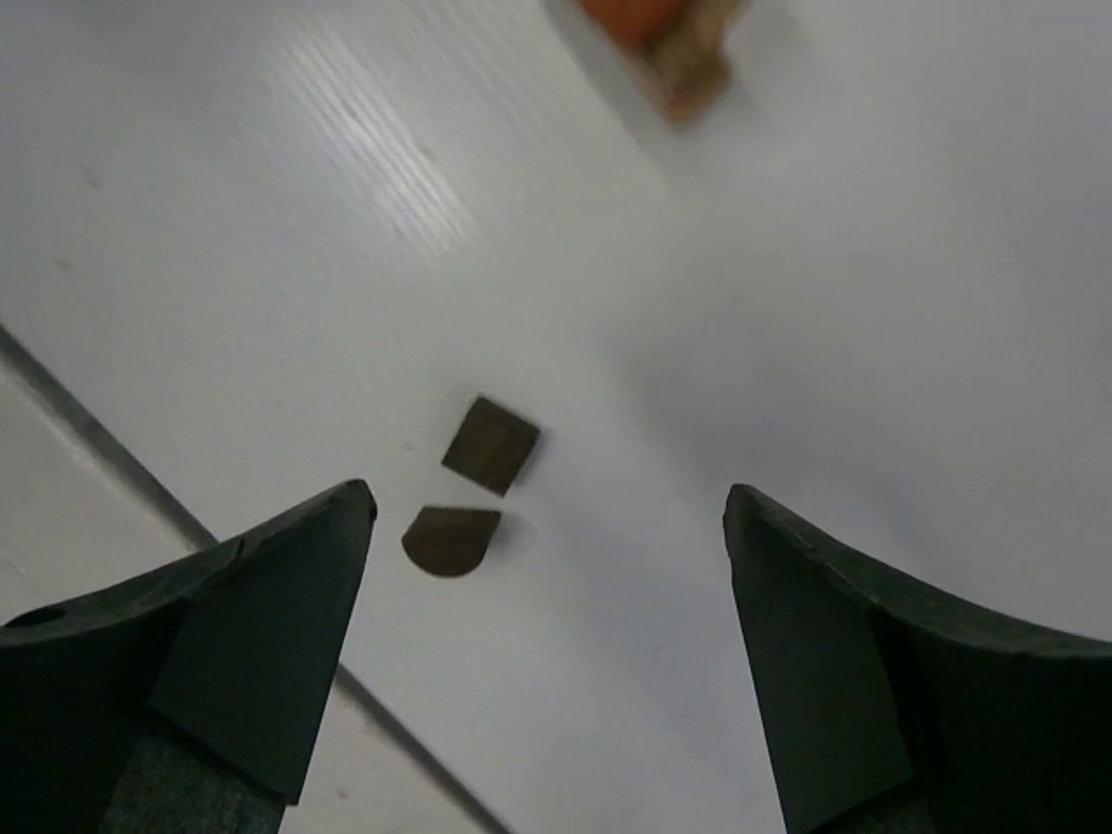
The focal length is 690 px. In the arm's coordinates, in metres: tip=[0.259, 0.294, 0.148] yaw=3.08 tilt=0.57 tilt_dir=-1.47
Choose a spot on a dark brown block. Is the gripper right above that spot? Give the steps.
Dark brown block: at (489, 452)
Spot straight below the gripper: (595, 357)
Gap right in the picture ≈ -0.042 m
Gap up in the picture ≈ -0.037 m
Picture right, in the arm's axes = (cos(yaw), sin(yaw)) = (cos(3.08), sin(3.08)) = (-0.998, 0.062)
Picture up, in the arm's axes = (-sin(yaw), cos(yaw)) = (-0.062, -0.998)
Move = gap right * picture right + gap up * picture up = -0.042 * (-0.998, 0.062) + (-0.037) * (-0.062, -0.998) = (0.044, 0.034) m
Target = tip + move = (0.259, 0.294) + (0.044, 0.034) = (0.303, 0.328) m
Distance to move = sqrt(0.044^2 + 0.034^2) = 0.056 m
Lined up (within 0.02 m)? 0.056 >= 0.02, so no
